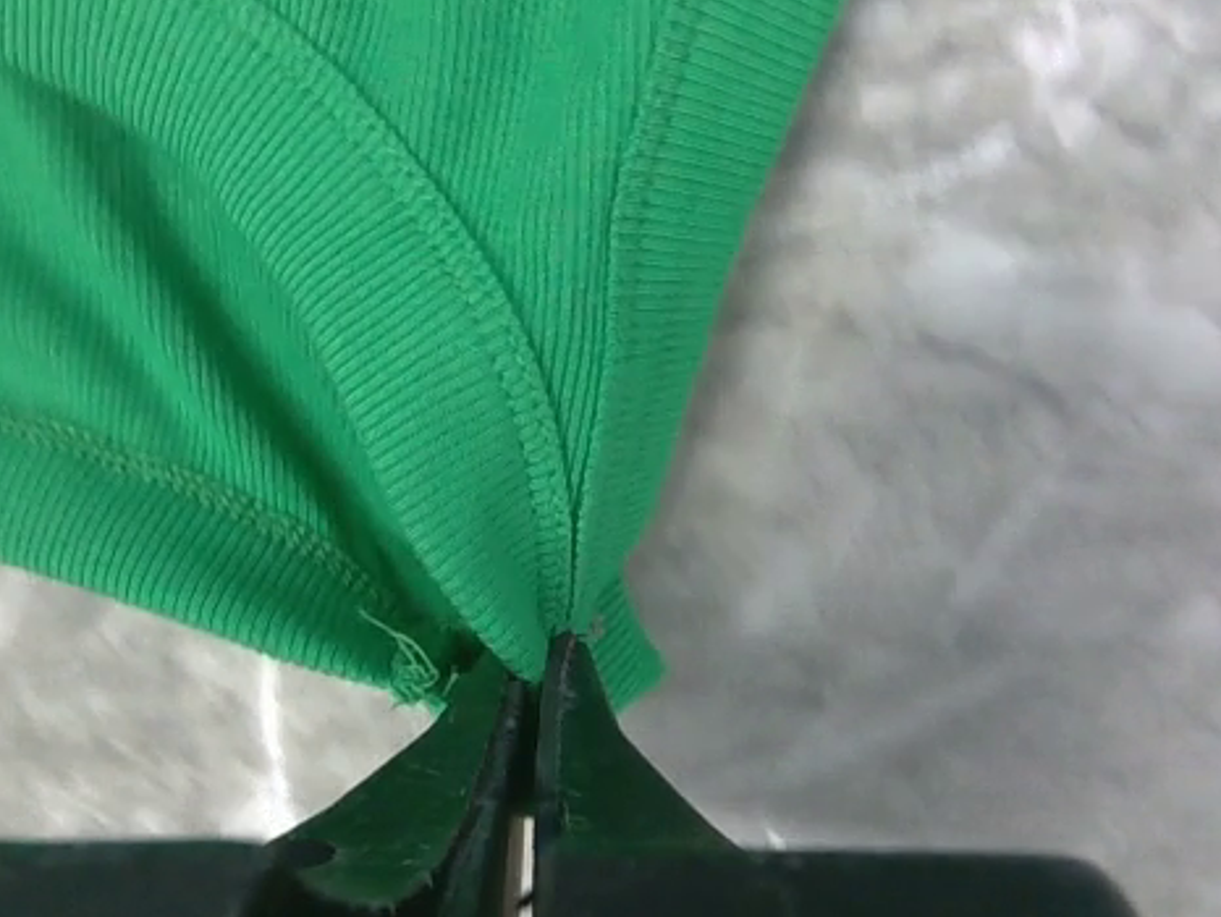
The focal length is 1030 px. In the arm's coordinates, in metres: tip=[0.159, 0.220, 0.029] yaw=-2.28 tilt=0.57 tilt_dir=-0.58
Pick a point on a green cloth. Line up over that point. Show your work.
Green cloth: pixel (244, 276)
Where the gripper would land: (556, 611)
Error right in the image: about -0.045 m
Error up in the image: about 0.055 m
Image right, in the arm's axes = (cos(yaw), sin(yaw)) = (cos(-2.28), sin(-2.28)) = (-0.651, -0.759)
Image up, in the arm's axes = (-sin(yaw), cos(yaw)) = (0.759, -0.651)
Move = error right * image right + error up * image up = -0.045 * (-0.651, -0.759) + 0.055 * (0.759, -0.651) = (0.071, -0.002) m
Target = tip + move = (0.159, 0.220) + (0.071, -0.002) = (0.230, 0.218) m
Distance to move = sqrt(0.071^2 + (-0.002)^2) = 0.071 m
Lined up before moving (within 0.02 m)? 0.071 >= 0.02, so no
